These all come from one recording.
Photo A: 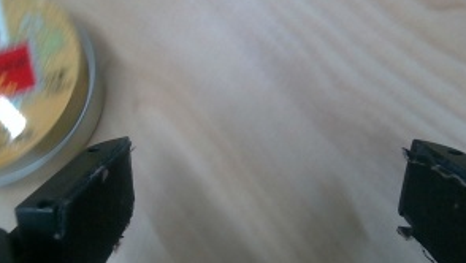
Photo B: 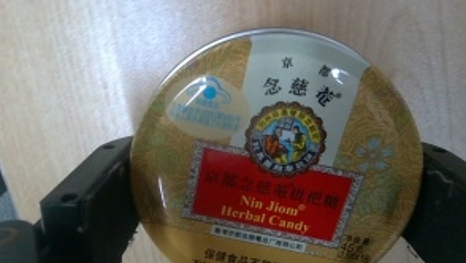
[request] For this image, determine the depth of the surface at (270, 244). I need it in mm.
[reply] 77 mm
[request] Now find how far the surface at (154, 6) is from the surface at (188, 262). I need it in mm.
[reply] 67 mm
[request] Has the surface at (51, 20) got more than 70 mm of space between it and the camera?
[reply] yep
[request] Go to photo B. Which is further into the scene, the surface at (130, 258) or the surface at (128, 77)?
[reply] the surface at (130, 258)
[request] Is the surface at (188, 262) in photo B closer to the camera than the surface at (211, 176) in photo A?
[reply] yep
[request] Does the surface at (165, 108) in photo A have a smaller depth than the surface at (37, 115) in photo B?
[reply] nope
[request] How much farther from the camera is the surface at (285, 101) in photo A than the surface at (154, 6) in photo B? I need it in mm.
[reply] 37 mm
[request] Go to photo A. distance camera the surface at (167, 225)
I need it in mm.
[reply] 118 mm
